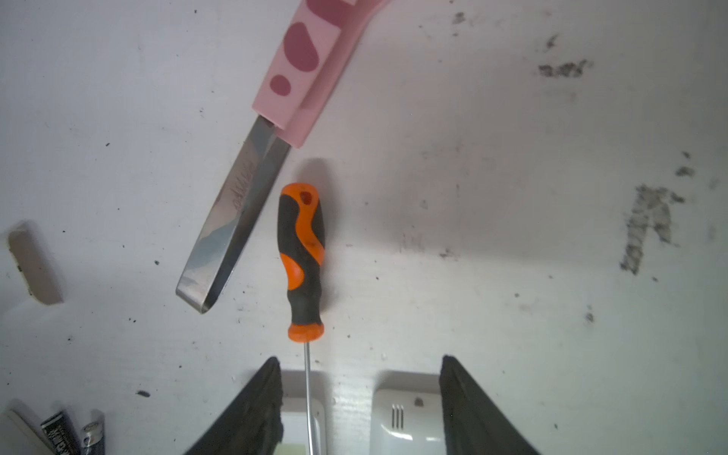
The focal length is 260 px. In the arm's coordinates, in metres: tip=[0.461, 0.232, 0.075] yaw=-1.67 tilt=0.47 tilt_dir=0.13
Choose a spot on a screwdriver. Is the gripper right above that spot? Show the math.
Screwdriver: at (299, 207)
Where the gripper would land: (371, 311)
Gap right in the image ≈ -0.035 m
Gap up in the image ≈ 0.058 m
Image right, in the arm's axes = (cos(yaw), sin(yaw)) = (cos(-1.67), sin(-1.67)) = (-0.099, -0.995)
Image up, in the arm's axes = (-sin(yaw), cos(yaw)) = (0.995, -0.099)
Move = gap right · image right + gap up · image up = -0.035 · (-0.099, -0.995) + 0.058 · (0.995, -0.099) = (0.061, 0.029) m
Goal = tip + move = (0.461, 0.232) + (0.061, 0.029) = (0.522, 0.261) m
Length of the move = √(0.061² + 0.029²) = 0.068 m
Lined up (within 0.02 m)? 0.068 ≥ 0.02, so no
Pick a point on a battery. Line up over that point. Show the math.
Battery: at (92, 435)
Where the gripper would land: (371, 311)
Gap right in the image ≈ -0.184 m
Gap up in the image ≈ -0.080 m
Image right, in the arm's axes = (cos(yaw), sin(yaw)) = (cos(-1.67), sin(-1.67)) = (-0.099, -0.995)
Image up, in the arm's axes = (-sin(yaw), cos(yaw)) = (0.995, -0.099)
Move = gap right · image right + gap up · image up = -0.184 · (-0.099, -0.995) + (-0.080) · (0.995, -0.099) = (-0.061, 0.191) m
Goal = tip + move = (0.461, 0.232) + (-0.061, 0.191) = (0.400, 0.423) m
Length of the move = √((-0.061)² + 0.191²) = 0.201 m
Lined up to begin with (within 0.02 m)? 0.201 ≥ 0.02, so no
